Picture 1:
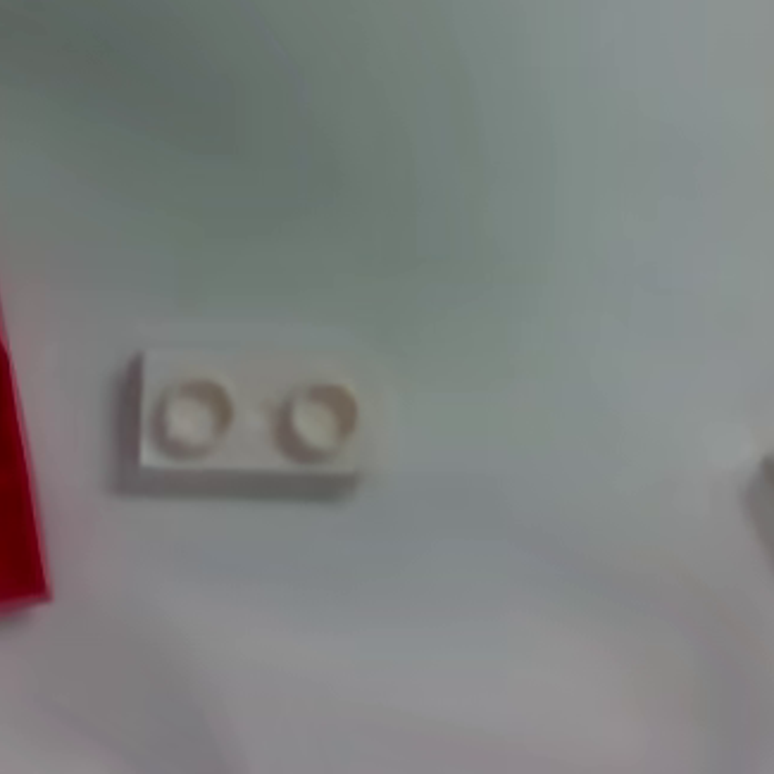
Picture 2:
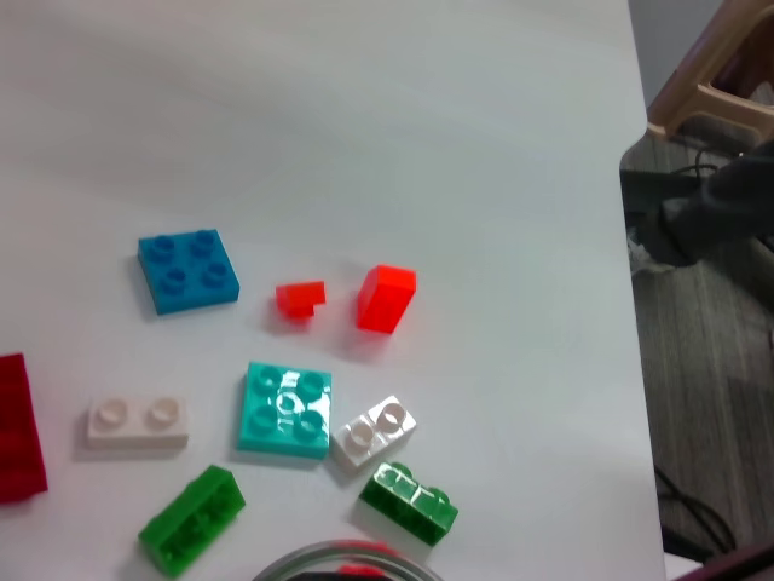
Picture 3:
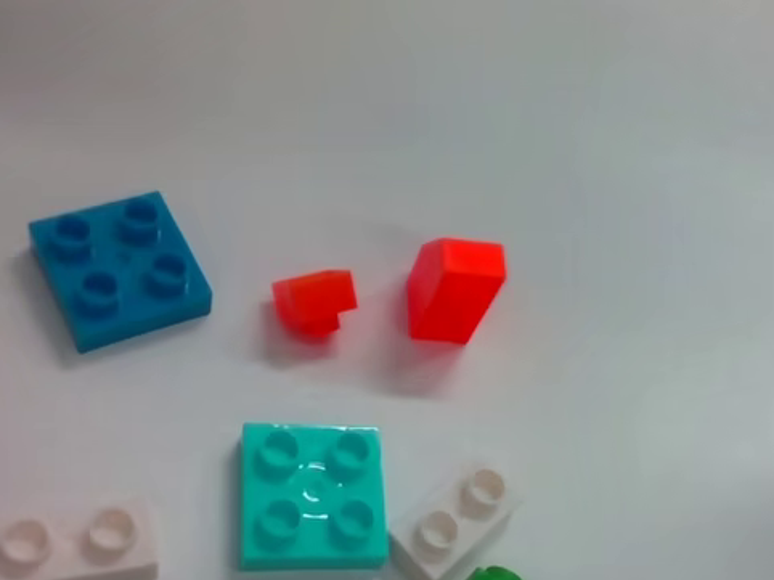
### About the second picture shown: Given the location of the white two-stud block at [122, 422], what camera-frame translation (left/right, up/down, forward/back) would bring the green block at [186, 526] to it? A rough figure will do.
Left: 2 centimetres, up: 3 centimetres and forward: 1 centimetre.

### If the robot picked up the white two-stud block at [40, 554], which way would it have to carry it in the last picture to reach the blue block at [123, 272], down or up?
Up.

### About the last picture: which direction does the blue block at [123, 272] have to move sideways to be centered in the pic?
Right.

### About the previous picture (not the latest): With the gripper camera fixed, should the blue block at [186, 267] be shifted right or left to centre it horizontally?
Right.

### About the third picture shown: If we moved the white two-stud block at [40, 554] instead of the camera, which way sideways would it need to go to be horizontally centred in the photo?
Right.

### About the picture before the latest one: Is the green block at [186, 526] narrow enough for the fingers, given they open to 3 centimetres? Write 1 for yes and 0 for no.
1

